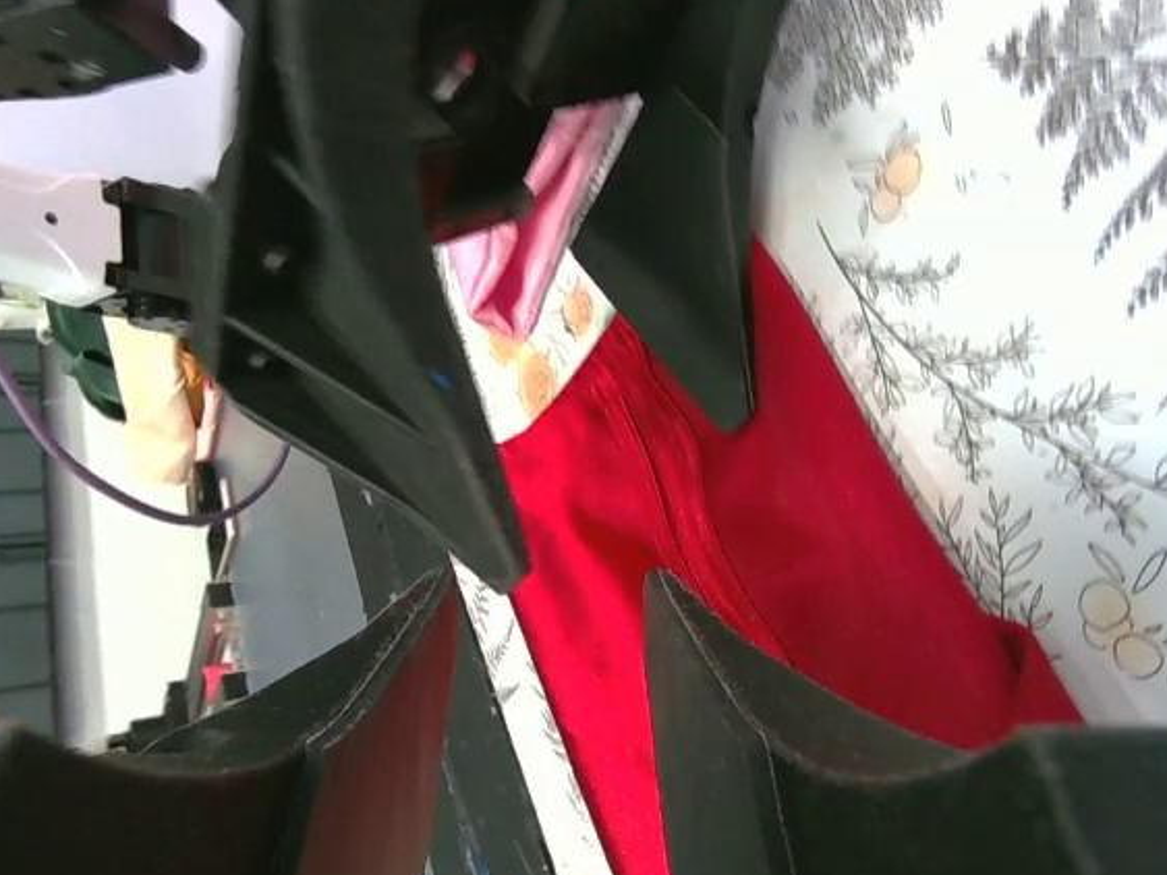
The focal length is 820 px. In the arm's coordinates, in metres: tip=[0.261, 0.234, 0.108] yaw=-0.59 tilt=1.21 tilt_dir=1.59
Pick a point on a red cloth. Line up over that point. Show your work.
Red cloth: pixel (788, 521)
Where the gripper would land: (865, 562)
Gap right in the picture ≈ -0.023 m
Gap up in the picture ≈ 0.010 m
Picture right, in the arm's axes = (cos(yaw), sin(yaw)) = (cos(-0.59), sin(-0.59)) = (0.831, -0.556)
Picture up, in the arm's axes = (-sin(yaw), cos(yaw)) = (0.556, 0.831)
Move = gap right × picture right + gap up × picture up = -0.023 × (0.831, -0.556) + 0.010 × (0.556, 0.831) = (-0.014, 0.021) m
Goal = tip + move = (0.261, 0.234) + (-0.014, 0.021) = (0.247, 0.255) m
Distance to move = √((-0.014)² + 0.021²) = 0.025 m
Already lined up (within 0.02 m)? 0.025 ≥ 0.02, so no
